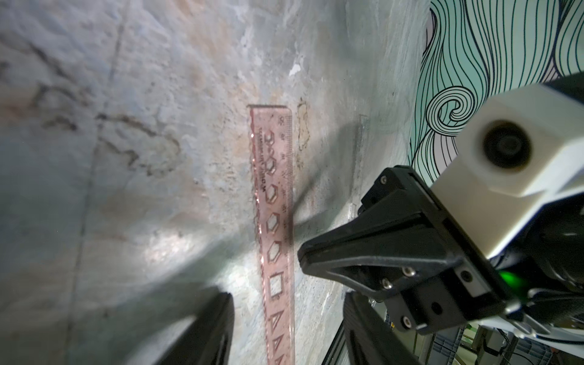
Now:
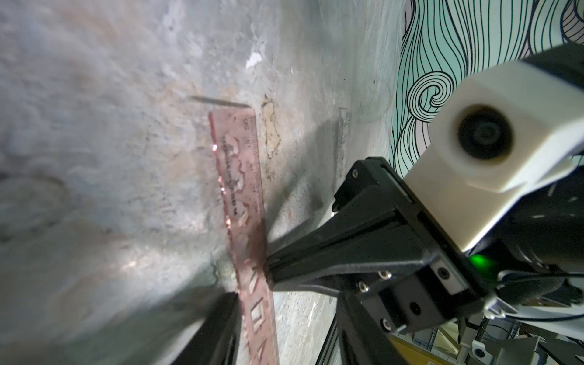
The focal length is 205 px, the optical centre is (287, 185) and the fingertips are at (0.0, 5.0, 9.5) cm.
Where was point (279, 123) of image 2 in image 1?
[310, 122]
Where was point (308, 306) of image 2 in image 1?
[322, 294]
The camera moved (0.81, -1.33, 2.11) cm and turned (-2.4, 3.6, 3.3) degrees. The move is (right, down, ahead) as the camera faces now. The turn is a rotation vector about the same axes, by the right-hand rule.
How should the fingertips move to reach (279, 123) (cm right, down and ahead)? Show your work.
In image 1: (310, 122)
Lens distortion: small
Without the rotation = (310, 122) rotated by (2.4, -3.6, -3.3) degrees = (293, 112)
Shift in x = 293 - 279 = 14 px
Pixels from centre = 293 - 287 = 6 px
Depth = (focal length · move right - pixels from centre · move ahead) / shift = (205 · 0.81 - 6 · 2.11) / 14 = (166.05 - 12.66) / 14 = 153.39 / 14 = 11.0 cm
Right of the camera ≈ -0.4 cm
Down from the camera ≈ -3.1 cm
From the fingertips = (right, down, depth) - fingertips = (-0.4, -3.1, 11.0) - (0.0, 5.0, 9.5) = (-0.4, -8.1, 1.5) cm
Between the fingers? no
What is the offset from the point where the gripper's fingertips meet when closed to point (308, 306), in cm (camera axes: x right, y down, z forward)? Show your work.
In image 1: (322, 294)
Lens distortion: small
Without the rotation = (322, 294) rotated by (2.4, -3.6, -3.3) degrees = (314, 281)
Shift in y = 281 - 306 = -25 px
Pixels from centre = 281 - 185 = 96 px
Depth = (focal length · move down - pixels from centre · move ahead) / shift = (205 · (-1.33) - 96 · 2.11) / (-25) = (-272.65 - 202.56) / (-25) = -475.21 / (-25) = 19.0 cm
Right of the camera ≈ 1.9 cm
Down from the camera ≈ 10.5 cm
From the fingertips = (right, down, depth) - fingertips = (1.9, 10.5, 19.0) - (0.0, 5.0, 9.5) = (1.9, 5.5, 9.5) cm
Between the fingers? no
